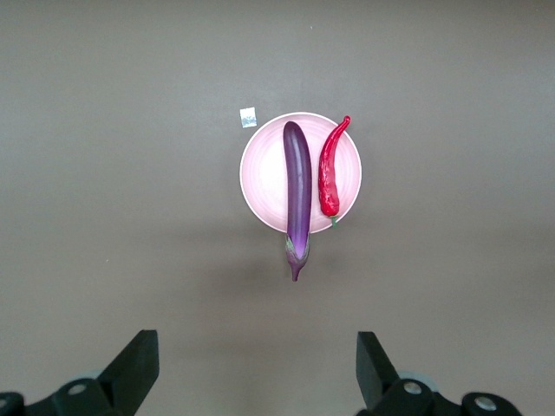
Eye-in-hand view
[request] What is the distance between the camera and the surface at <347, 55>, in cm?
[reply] 54.0
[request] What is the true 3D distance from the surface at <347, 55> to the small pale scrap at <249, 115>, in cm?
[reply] 18.6
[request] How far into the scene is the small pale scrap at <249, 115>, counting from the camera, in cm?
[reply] 55.4
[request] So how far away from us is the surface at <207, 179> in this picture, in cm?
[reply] 56.9
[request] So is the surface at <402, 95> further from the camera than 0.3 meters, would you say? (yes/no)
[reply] Yes.
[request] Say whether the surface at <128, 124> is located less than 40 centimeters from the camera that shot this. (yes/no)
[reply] No.
